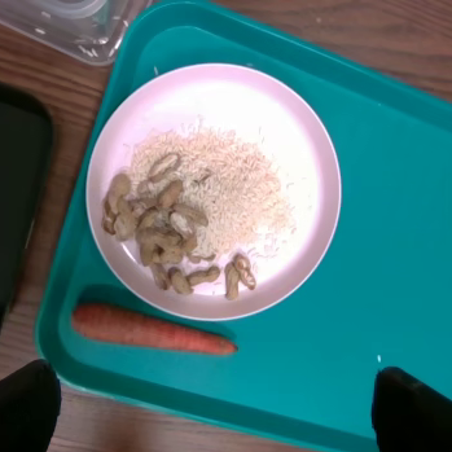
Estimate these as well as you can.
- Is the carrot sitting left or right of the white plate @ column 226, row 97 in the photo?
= left
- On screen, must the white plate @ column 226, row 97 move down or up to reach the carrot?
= down
